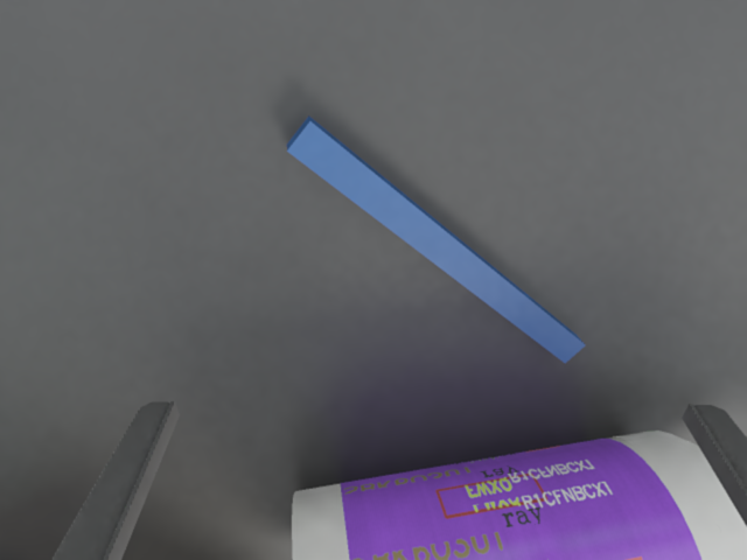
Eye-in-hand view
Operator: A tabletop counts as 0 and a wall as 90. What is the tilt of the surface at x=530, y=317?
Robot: approximately 0 deg
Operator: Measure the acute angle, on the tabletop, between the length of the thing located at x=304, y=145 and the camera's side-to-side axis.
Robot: approximately 41 deg
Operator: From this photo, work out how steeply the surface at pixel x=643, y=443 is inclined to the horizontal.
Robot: approximately 64 deg
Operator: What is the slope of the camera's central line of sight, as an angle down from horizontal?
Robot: approximately 59 deg
